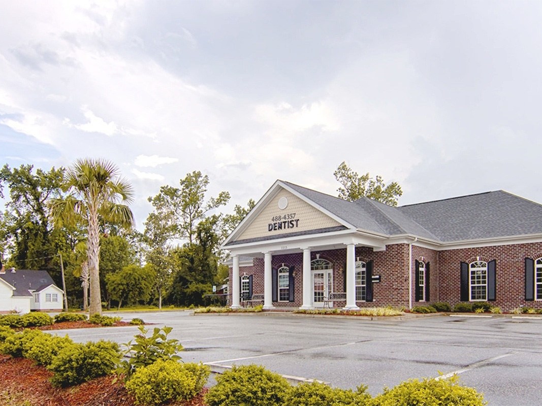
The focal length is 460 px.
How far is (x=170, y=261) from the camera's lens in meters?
46.2

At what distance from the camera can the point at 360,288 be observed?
79.9 feet

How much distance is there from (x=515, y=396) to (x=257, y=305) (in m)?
23.9

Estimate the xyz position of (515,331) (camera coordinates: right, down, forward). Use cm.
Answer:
(700, 368, 1376)

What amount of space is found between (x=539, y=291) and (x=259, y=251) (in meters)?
13.7

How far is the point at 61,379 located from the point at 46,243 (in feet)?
161

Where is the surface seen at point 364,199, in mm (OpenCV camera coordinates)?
(5773, -200, 28967)

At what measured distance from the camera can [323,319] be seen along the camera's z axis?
1990cm

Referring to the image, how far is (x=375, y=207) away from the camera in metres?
27.2

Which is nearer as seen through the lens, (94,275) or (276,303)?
(94,275)

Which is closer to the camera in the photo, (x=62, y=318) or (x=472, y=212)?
(x=62, y=318)

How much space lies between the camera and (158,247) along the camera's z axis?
48159mm

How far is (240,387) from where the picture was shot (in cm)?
452

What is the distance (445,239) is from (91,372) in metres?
22.8

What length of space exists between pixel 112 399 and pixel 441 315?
19.6 meters

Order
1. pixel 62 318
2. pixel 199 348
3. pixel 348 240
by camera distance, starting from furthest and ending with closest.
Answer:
pixel 348 240, pixel 62 318, pixel 199 348

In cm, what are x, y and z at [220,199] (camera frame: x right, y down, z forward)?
(-578, -37, 5178)

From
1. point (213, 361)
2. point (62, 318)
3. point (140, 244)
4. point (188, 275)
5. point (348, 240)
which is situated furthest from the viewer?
point (140, 244)

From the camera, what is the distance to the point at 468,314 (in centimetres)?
2215

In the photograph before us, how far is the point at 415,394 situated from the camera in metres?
3.56

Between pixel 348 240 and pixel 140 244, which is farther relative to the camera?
pixel 140 244

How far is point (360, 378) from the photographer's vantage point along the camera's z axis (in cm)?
631

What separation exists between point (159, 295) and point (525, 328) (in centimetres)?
3620
